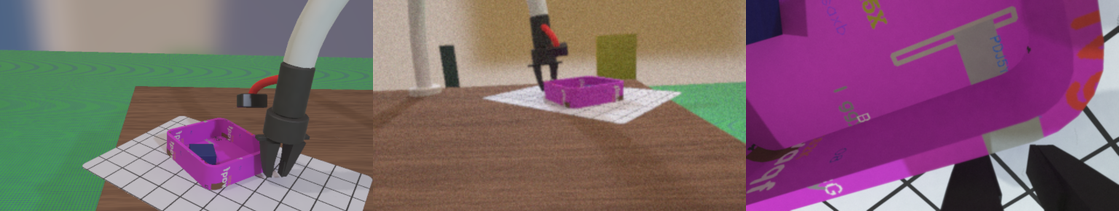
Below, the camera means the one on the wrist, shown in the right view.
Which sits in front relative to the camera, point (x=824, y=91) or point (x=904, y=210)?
point (x=824, y=91)
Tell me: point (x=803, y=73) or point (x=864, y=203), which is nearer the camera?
point (x=803, y=73)
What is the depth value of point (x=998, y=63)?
0.100 metres
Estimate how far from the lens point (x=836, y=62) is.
0.104 metres
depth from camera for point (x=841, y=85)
0.107 metres
